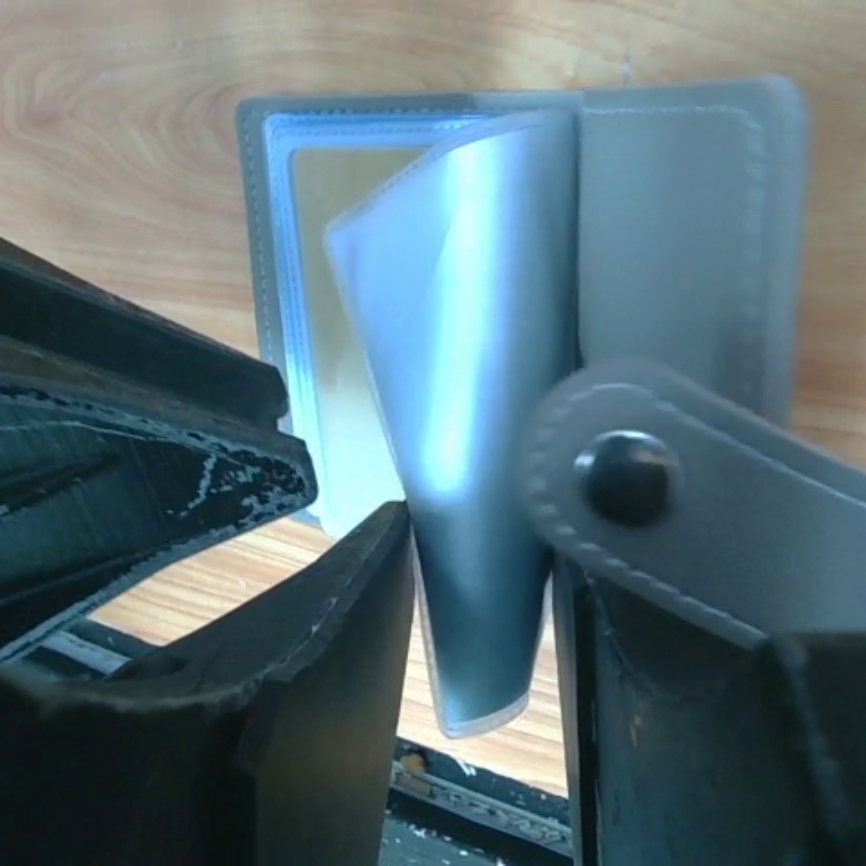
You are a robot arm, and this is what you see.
Can you estimate how wide the round dark press stud actually is, in cm? Format: JSON
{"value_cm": 1.3}
